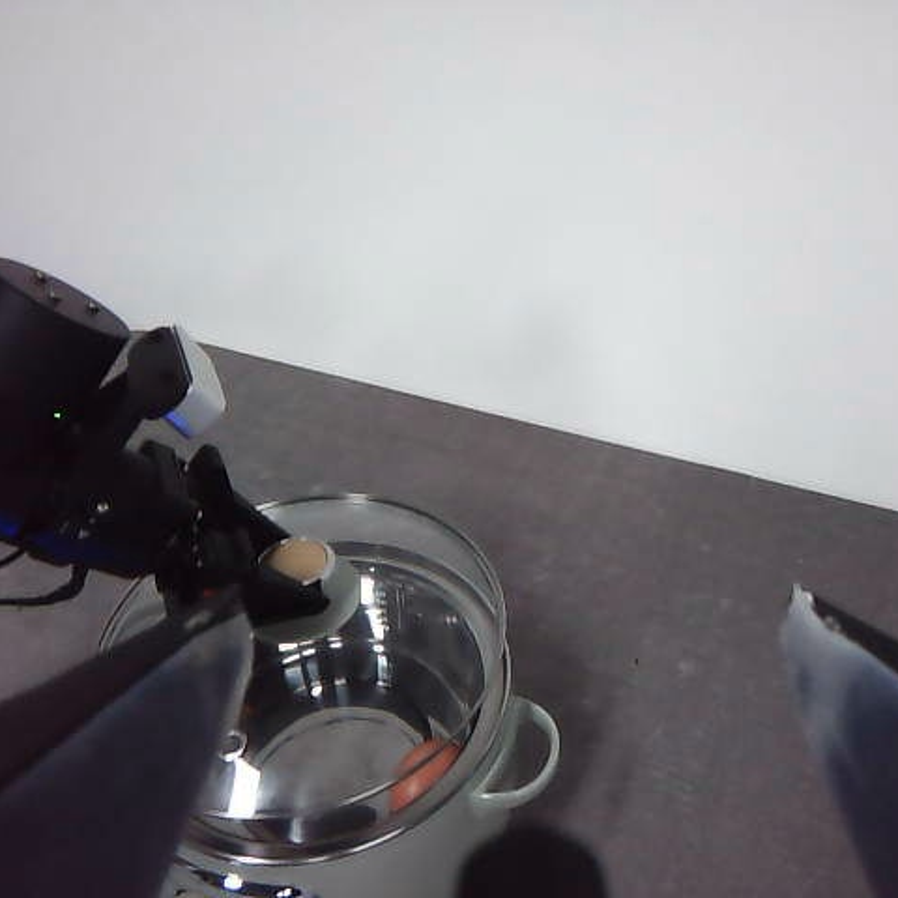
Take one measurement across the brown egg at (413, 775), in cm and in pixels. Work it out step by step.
True size ≈ 4.8 cm
Opposite edges: (389, 800), (446, 743)
Size in the image = √((446 - 389)² + (800 - 743)²) = 81 px
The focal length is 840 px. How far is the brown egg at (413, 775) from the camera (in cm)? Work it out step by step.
Distance = focal length · true size / size in the image = 840 · 4.8 / 81 = 49.8 cm
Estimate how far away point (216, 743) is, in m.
0.11
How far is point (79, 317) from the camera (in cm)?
35.5
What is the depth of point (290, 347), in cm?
105.3
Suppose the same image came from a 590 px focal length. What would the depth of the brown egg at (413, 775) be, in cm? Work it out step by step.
Distance = focal length · true size / size in the image = 590 · 4.8 / 81 = 35.0 cm
